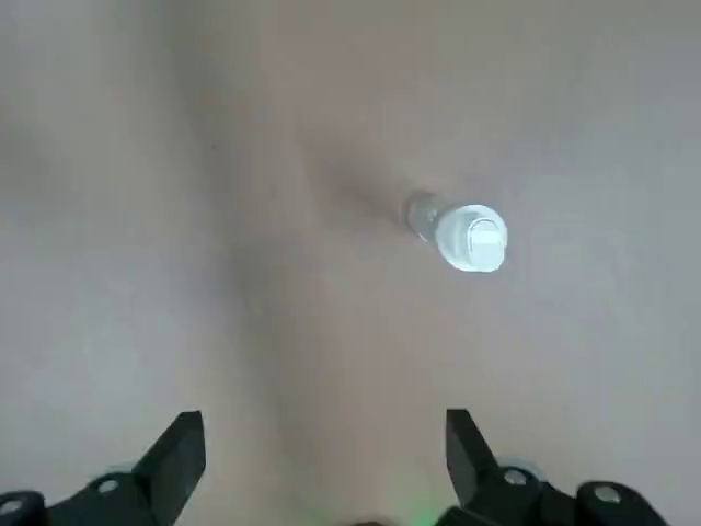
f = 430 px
Prompt: Point 150,92 and point 67,379: which is further from the camera?
[A] point 67,379
[B] point 150,92
Response: [A]

Prompt: From where this photo was taken, how far away is point 520,196?
[A] 114.5 cm
[B] 58.5 cm
Response: [B]

Prompt: Estimate how far point 520,196 lies from point 67,379 in the physical scene.
[A] 103.4 cm
[B] 207.7 cm
[C] 146.5 cm
[D] 72.9 cm
Response: [D]

Prompt: I'd like the distance from the camera to point 664,301.
[A] 99.9 cm
[B] 61.3 cm
[C] 37.6 cm
[D] 163.0 cm
Response: [B]

Prompt: How far apart, point to point, are point 664,301 and point 22,362?
[A] 96.5 cm
[B] 299.5 cm
[C] 170.0 cm
Response: [A]

Prompt: what is distance between point 111,289 and point 608,254
[A] 17.4 cm
[B] 8.6 cm
[C] 35.4 cm
[D] 72.1 cm
Response: [D]

